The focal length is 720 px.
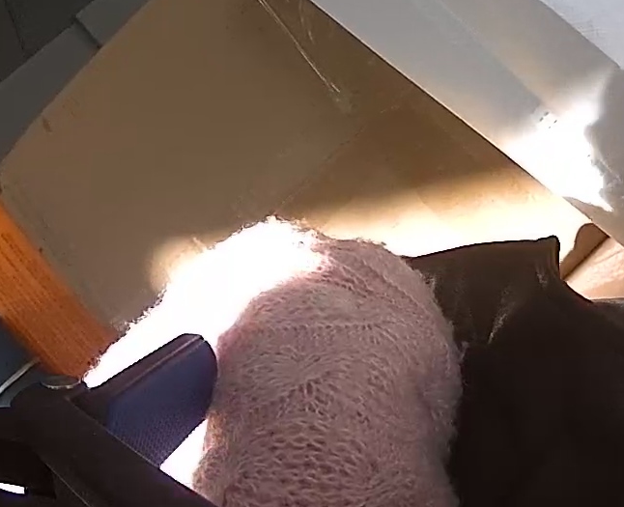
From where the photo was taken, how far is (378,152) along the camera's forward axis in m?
0.38

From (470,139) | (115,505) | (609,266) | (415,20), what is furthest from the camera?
(470,139)

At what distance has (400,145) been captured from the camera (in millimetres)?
380

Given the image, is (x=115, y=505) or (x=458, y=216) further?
(x=458, y=216)

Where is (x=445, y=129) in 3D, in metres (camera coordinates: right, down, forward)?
(0.071, -0.066, 0.376)

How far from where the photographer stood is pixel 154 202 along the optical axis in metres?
0.40

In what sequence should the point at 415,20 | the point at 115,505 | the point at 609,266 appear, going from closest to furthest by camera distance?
the point at 115,505
the point at 415,20
the point at 609,266

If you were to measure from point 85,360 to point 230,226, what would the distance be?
13.2cm

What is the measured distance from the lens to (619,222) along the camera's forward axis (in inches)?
10.69

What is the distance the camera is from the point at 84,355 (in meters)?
0.43

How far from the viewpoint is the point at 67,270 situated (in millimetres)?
411

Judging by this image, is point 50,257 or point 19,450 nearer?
point 19,450

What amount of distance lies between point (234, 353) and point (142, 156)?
0.28 meters

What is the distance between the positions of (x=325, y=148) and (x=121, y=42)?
13.5cm

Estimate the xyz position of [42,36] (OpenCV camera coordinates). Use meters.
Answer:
(-1.577, -1.177, 3.804)

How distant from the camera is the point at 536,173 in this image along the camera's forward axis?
288mm

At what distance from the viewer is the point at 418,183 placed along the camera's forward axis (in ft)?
1.25

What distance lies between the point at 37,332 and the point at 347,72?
24.8 centimetres

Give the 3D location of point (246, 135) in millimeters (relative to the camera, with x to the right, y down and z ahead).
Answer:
(-36, -63, 389)

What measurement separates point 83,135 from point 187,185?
0.07m

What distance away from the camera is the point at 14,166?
41.0 cm

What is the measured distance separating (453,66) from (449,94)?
0.02 m

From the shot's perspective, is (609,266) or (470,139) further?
(470,139)
